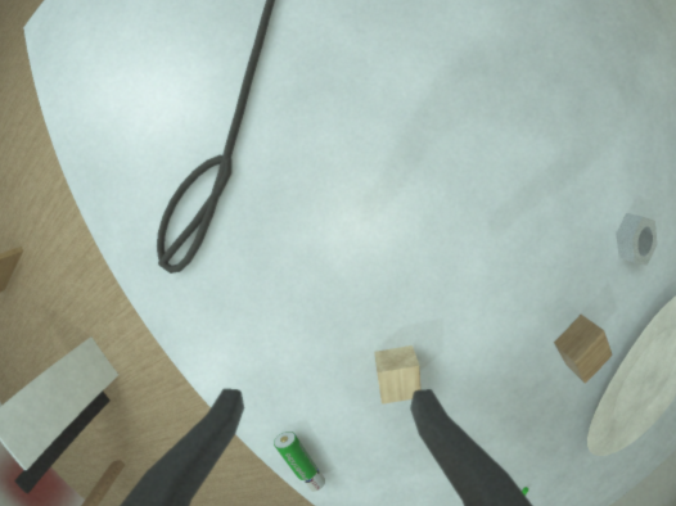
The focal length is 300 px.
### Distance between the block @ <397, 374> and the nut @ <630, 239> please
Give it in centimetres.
Around 21.5cm.

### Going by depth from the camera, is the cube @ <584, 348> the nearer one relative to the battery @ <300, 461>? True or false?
True.

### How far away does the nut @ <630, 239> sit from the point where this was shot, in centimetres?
Around 16.2cm.

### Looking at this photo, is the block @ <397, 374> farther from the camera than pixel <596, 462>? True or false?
False.

